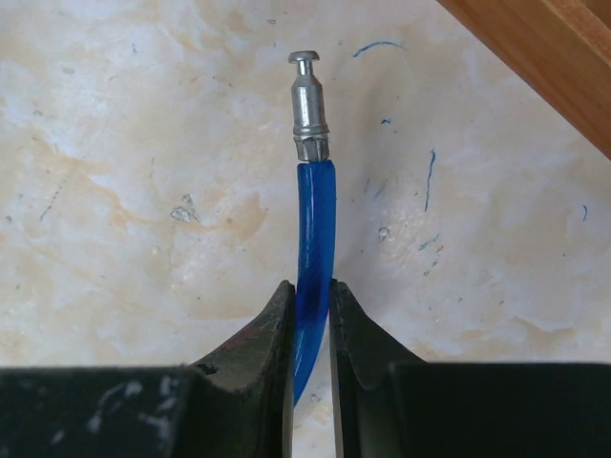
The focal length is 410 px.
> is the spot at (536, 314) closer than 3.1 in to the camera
No
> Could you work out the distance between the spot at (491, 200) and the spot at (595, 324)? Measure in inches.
Straight line: 3.0 in.
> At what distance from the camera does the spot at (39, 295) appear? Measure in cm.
That's 18.7 cm.
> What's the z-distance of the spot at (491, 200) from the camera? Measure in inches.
6.5 in or so.
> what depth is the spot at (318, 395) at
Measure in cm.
19.0 cm, roughly.
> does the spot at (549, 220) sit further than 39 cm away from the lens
No
